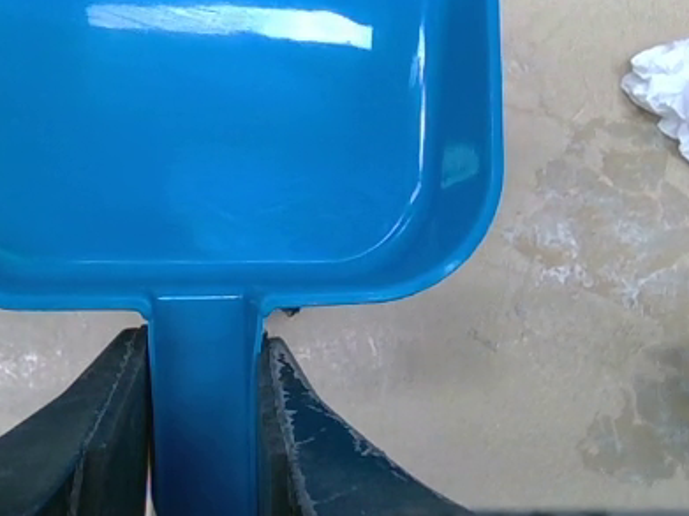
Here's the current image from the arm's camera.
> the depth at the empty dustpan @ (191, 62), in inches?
About 5.9 inches
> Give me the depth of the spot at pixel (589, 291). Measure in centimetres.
About 31.4 centimetres
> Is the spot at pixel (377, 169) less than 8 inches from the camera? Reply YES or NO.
YES
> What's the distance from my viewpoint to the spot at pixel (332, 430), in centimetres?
About 9.6 centimetres
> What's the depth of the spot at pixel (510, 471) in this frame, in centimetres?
About 29.1 centimetres
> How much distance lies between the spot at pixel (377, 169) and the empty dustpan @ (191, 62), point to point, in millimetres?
About 45 millimetres
